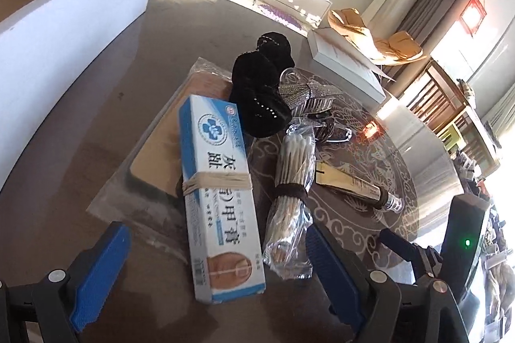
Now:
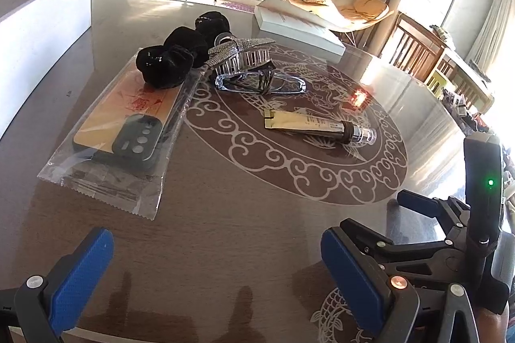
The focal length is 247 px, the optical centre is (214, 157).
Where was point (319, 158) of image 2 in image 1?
[354, 220]
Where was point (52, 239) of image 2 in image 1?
hidden
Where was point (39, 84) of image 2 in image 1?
[85, 72]
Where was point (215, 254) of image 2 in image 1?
[263, 309]
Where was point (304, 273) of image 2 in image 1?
[326, 329]
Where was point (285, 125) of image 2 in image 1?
[333, 183]
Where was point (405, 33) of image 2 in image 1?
[431, 80]
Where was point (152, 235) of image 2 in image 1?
hidden
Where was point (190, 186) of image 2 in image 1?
hidden
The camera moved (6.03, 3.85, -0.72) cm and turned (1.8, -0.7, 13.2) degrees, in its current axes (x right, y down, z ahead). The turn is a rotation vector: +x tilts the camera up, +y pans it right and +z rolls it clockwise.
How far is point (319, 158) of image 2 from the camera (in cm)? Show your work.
Match in image 1: (354, 220)
Lens distortion: too large to triangulate
Estimated depth ≈ 23.4 cm
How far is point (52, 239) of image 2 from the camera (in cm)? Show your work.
Match in image 1: hidden, so can't triangulate
Estimated depth ≈ 13.4 cm
